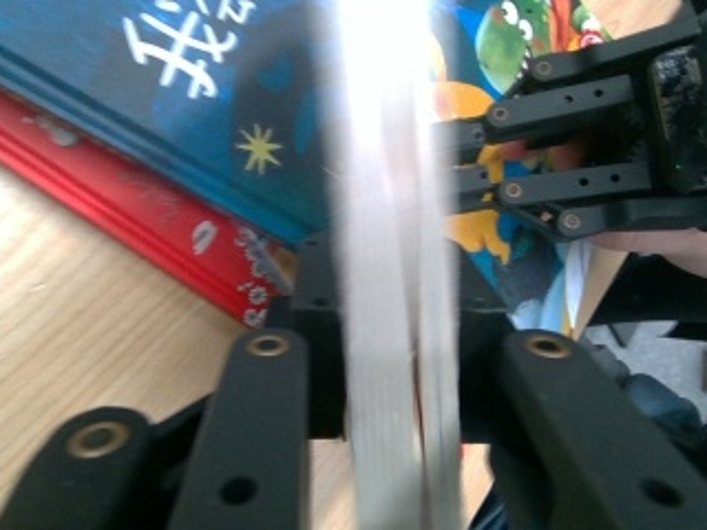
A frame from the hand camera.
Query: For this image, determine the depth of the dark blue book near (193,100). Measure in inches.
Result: 6.3 inches, roughly.
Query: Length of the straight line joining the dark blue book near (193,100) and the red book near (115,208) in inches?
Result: My estimate is 1.8 inches.
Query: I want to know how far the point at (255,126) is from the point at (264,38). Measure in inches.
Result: The distance is about 1.4 inches.
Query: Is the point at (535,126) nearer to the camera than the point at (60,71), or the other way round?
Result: the point at (60,71)
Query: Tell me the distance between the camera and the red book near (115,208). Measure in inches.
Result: Depth: 6.4 inches.
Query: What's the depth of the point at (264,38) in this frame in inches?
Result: Approximately 7.0 inches.
